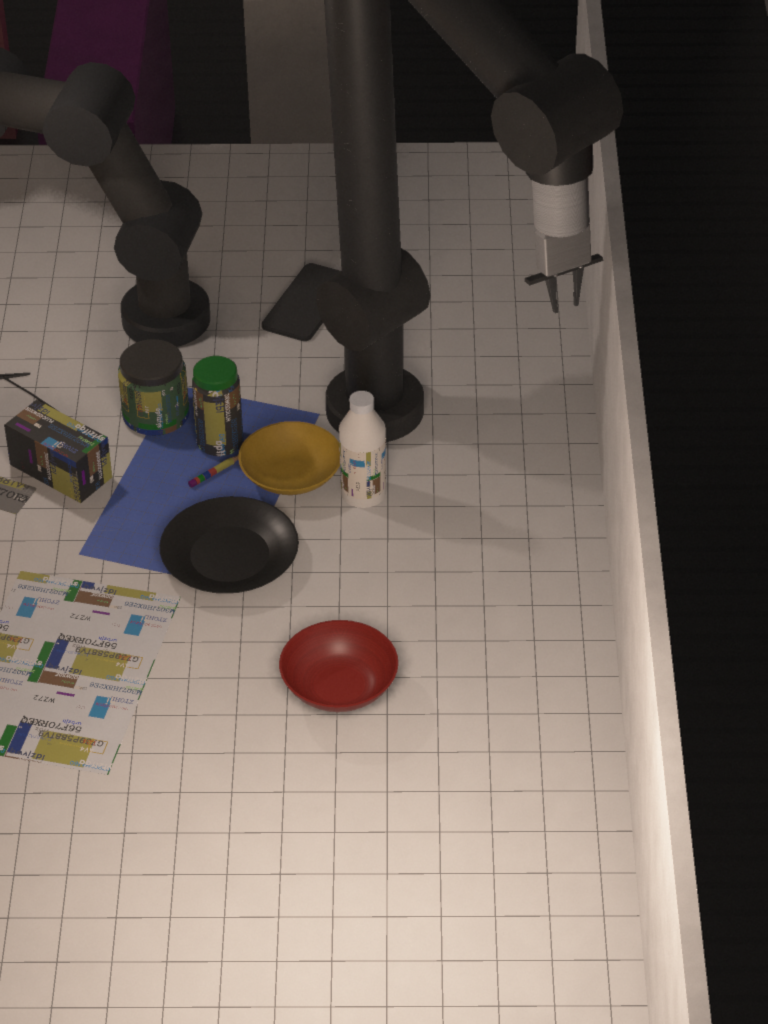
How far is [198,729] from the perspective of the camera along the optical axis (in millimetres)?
3017

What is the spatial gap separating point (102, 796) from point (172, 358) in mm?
669

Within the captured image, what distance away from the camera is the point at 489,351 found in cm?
351.4

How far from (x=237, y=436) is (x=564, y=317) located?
524mm

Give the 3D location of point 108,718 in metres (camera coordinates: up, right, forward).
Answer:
(-0.245, -0.327, 3.031)

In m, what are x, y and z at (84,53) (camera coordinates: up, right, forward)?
(0.855, -0.559, 4.770)

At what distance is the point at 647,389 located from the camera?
15.689ft

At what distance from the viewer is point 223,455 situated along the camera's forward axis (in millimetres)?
3355

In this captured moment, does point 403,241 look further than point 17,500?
Yes

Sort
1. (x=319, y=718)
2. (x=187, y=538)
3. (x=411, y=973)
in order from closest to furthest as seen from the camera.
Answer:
(x=411, y=973)
(x=319, y=718)
(x=187, y=538)

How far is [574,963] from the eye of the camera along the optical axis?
2.768m

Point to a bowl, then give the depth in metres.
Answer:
(338, 665), 3.084 metres

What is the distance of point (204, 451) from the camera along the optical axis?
11.017ft

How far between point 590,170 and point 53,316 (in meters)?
0.991

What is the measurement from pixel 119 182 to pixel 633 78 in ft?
7.820

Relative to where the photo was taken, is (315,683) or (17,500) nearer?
(315,683)

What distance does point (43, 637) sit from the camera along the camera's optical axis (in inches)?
123.15

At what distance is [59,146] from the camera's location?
3.332 meters
